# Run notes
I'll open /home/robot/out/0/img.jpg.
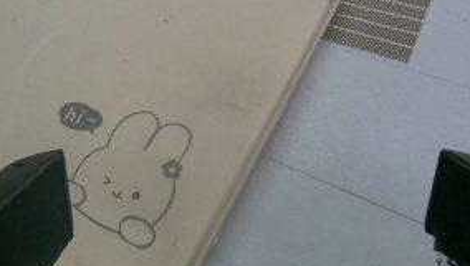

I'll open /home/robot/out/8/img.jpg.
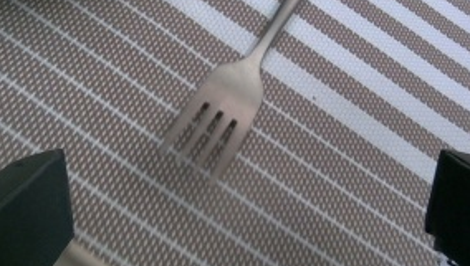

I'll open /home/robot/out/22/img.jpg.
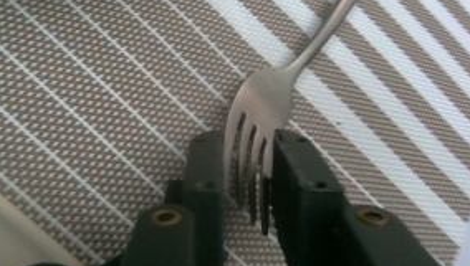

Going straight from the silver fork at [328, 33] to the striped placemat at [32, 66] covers 108 millimetres.
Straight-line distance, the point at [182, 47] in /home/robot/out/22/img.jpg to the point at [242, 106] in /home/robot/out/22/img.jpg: 31 millimetres.
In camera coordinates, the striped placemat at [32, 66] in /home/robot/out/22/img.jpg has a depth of 100 millimetres.
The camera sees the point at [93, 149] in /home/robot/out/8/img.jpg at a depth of 114 millimetres.
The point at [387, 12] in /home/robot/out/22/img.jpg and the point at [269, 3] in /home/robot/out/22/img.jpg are 63 millimetres apart.
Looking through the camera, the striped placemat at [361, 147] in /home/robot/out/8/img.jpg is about 145 millimetres away.
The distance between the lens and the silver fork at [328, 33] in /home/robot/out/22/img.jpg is 147 millimetres.
